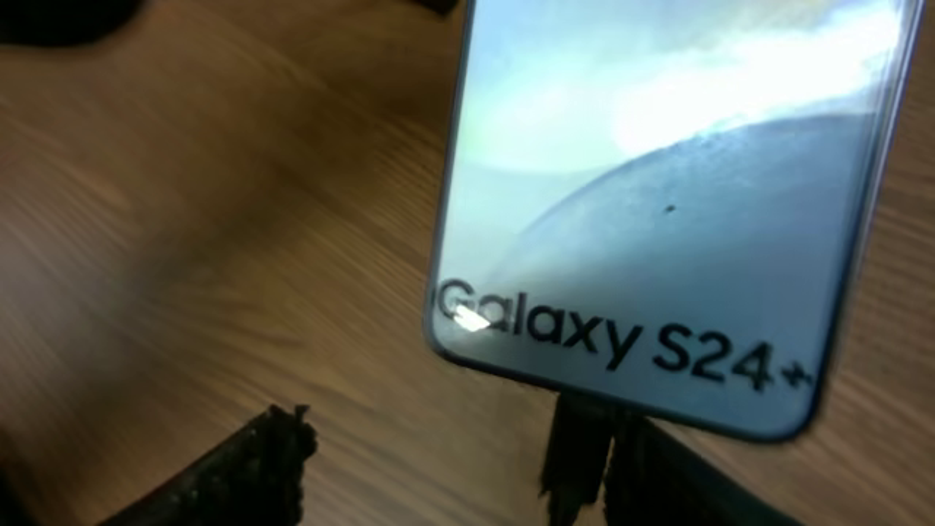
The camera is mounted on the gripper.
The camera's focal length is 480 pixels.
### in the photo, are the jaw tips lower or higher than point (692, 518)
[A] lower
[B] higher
B

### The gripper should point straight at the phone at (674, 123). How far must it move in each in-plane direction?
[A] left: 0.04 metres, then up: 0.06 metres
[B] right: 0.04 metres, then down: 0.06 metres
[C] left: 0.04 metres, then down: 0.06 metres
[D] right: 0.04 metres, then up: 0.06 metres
D

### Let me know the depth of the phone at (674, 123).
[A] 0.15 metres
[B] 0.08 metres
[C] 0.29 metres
B

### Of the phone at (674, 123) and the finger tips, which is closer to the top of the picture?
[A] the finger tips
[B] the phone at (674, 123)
B

